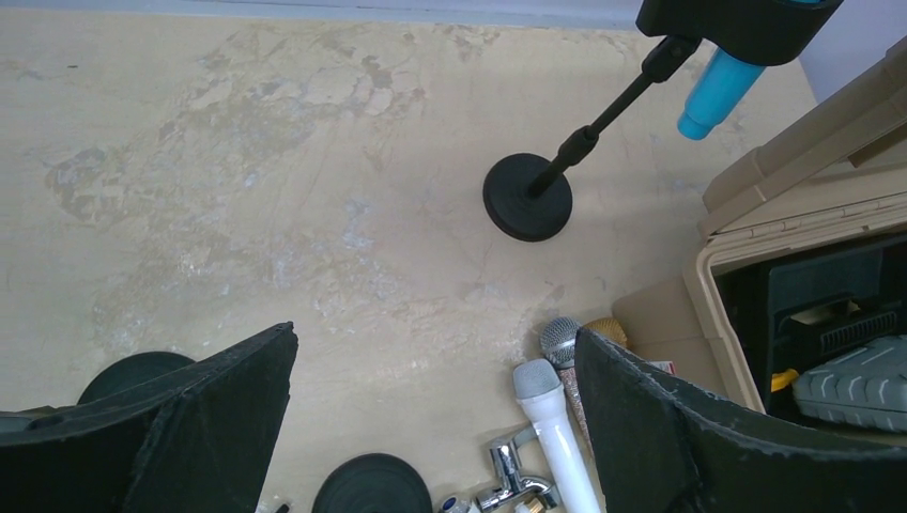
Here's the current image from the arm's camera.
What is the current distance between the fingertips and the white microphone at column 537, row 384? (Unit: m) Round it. About 0.33 m
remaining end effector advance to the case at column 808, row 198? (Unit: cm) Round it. About 23 cm
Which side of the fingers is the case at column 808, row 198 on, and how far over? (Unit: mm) Right by 317 mm
